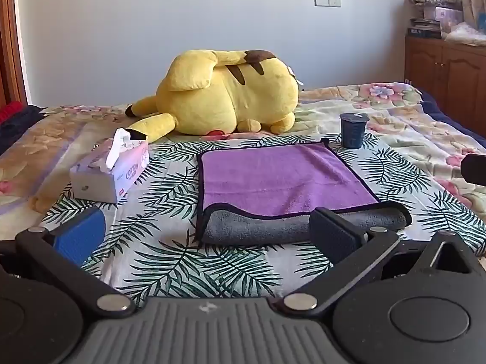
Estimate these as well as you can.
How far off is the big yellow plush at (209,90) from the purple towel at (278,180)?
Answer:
It's about 34.6 cm.
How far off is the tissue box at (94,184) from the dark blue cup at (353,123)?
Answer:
It's about 52.4 cm.
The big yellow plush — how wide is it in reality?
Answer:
Around 21.3 cm across.
